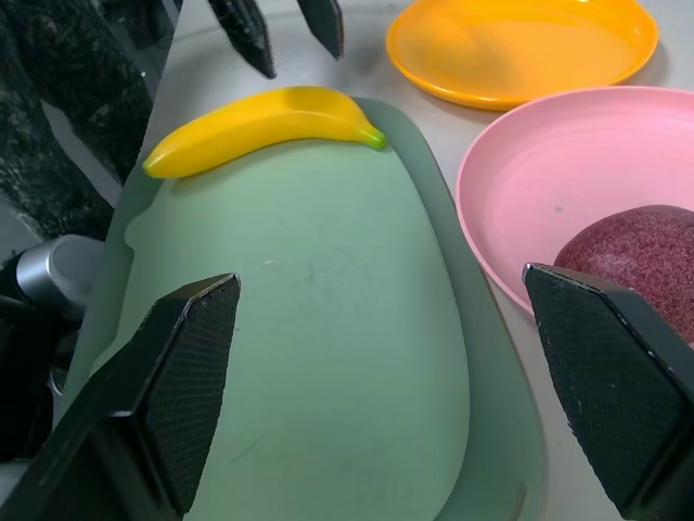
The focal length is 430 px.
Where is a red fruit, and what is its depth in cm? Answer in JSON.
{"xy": [640, 249], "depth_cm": 16.5}
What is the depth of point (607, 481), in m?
0.07
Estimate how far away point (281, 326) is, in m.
0.22
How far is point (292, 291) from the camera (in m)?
0.23
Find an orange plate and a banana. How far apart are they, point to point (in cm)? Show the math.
Orange plate: at (497, 54), depth ≈ 35.4 cm
Banana: at (273, 116), depth ≈ 29.0 cm
Offset in the image plane ≈ 19.1 cm
Depth offset = 35.4 - 29.0 = 6.4 cm
Straight-line distance = sqrt(offset in the image plane^2 + depth offset^2) = sqrt(19.1^2 + 6.4^2) = 20.1 cm
